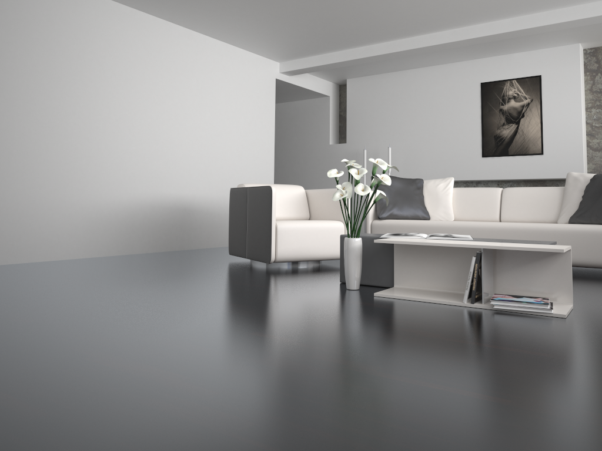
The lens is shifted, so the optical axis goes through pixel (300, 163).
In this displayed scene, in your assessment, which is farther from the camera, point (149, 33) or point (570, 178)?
point (149, 33)

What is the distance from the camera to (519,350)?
6.03 ft

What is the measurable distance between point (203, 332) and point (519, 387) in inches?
45.6

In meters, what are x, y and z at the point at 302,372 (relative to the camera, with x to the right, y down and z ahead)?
(0.00, 0.63, 1.57)

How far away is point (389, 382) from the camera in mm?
1483

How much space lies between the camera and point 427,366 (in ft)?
5.37

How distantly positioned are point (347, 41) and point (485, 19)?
5.23 feet

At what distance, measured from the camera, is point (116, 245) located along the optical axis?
16.5 ft

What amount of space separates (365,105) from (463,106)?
4.95ft

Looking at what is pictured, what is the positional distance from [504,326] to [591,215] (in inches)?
97.4

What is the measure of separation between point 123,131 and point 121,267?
5.19ft

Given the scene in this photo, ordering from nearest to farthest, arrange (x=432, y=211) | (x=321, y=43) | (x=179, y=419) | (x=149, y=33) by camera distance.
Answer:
(x=179, y=419)
(x=432, y=211)
(x=149, y=33)
(x=321, y=43)

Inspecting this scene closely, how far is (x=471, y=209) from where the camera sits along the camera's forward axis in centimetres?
501

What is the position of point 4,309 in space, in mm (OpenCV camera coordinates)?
(-1390, 688, 2430)

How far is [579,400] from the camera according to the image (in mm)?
1363

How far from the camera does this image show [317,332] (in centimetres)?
207

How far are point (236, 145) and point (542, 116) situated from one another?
3.83m

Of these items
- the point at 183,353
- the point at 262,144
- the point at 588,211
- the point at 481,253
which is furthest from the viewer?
the point at 262,144

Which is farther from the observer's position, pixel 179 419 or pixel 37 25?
pixel 37 25

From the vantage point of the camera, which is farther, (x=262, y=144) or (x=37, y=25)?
(x=262, y=144)

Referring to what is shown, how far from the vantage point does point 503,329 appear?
2.14m

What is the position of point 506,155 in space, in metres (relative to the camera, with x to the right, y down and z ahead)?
(2.64, -0.10, 6.65)

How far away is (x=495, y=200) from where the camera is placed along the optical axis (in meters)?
4.93
